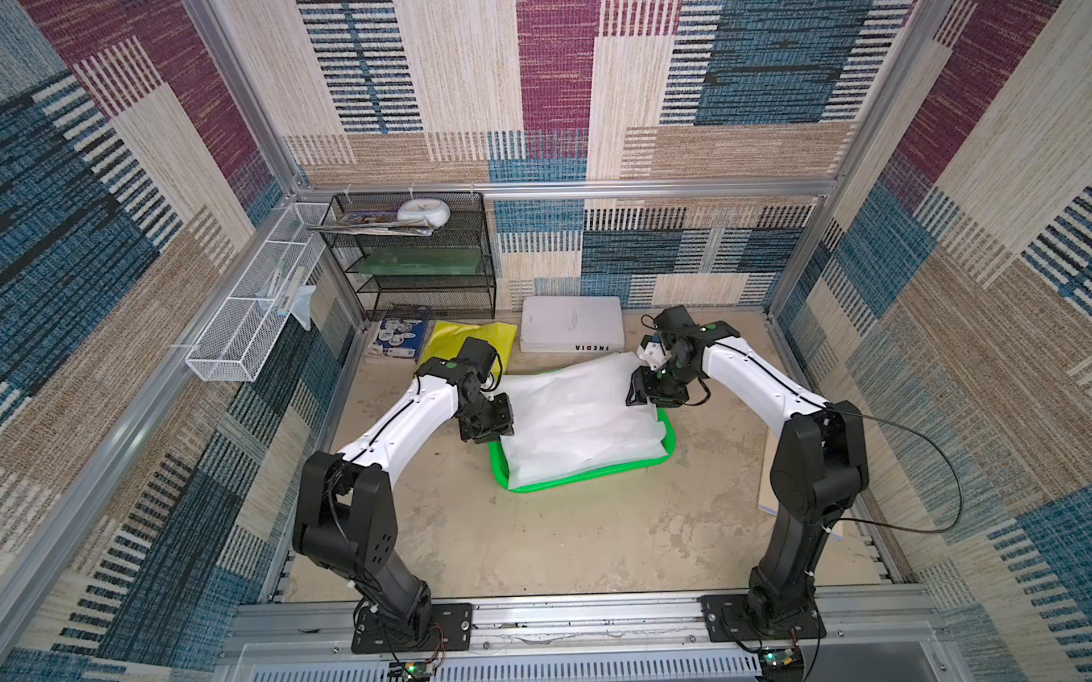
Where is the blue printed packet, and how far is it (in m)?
(401, 338), 1.139 m
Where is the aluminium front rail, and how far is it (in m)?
(603, 639), 0.739 m
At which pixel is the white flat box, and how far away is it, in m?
(552, 324), 1.154 m
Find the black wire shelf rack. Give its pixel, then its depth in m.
(420, 255), 1.087 m
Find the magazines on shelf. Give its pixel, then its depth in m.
(376, 221), 0.944 m
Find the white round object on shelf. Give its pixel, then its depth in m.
(435, 212), 0.901 m
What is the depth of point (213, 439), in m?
0.726
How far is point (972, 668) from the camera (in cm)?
70.7
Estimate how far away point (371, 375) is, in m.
1.101
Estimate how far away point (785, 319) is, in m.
1.216
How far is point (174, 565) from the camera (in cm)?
64.6
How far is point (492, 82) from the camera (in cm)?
79.6
